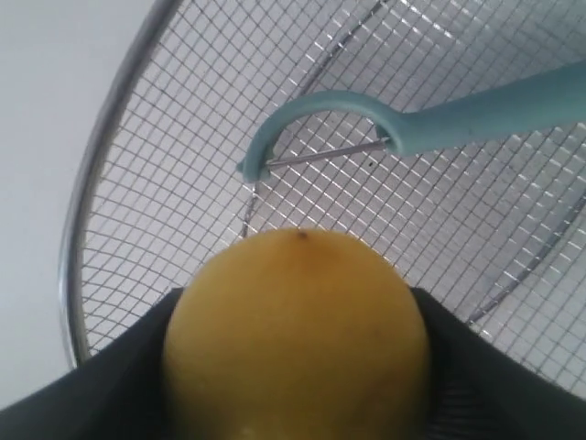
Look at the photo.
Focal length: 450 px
Which one is more in the foreground, the yellow lemon located at (298,344) or the spot at (448,83)?
the yellow lemon located at (298,344)
Which one is more in the foreground, the spot at (177,194) or the spot at (222,349)?
the spot at (222,349)
Which one is more in the foreground, the spot at (381,355) or the spot at (507,49)?
the spot at (381,355)
Work out how far the spot at (352,227) is from the camera's viewpoint. No need to be exact.
approximately 21 centimetres
